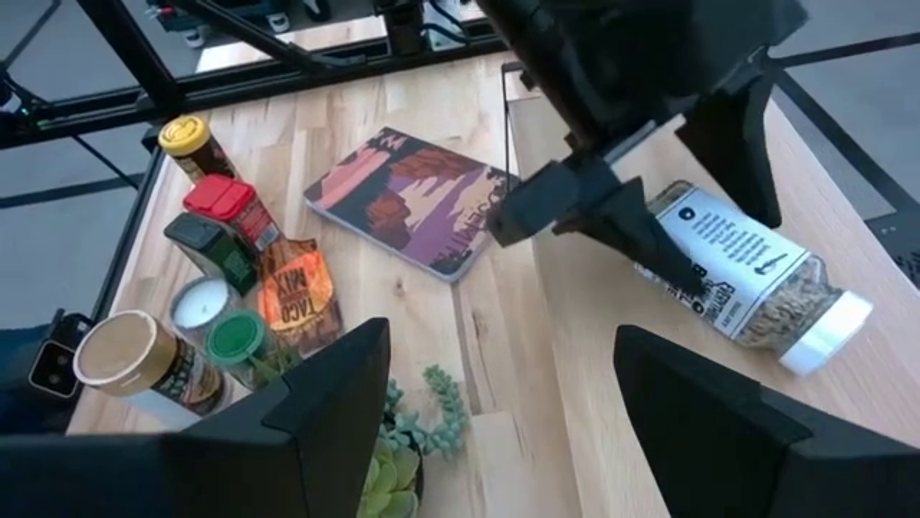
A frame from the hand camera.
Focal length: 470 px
If I put my fingers on the right side of the maroon book, from the camera's view, are they between the maroon book and the seasoning jar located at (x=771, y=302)? -> yes
Explaining to a person looking back at the camera: is the succulent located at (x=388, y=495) on their right or left relative to the seasoning jar? -> right
If someone denied that the maroon book is nearer the camera than the succulent, would they be wrong or right? -> right
Which side of the gripper, from the camera's view, would an incorrect description put the maroon book on, right or left? -> right
Would the succulent need a longer hook than the maroon book to pull it in to the camera? -> no
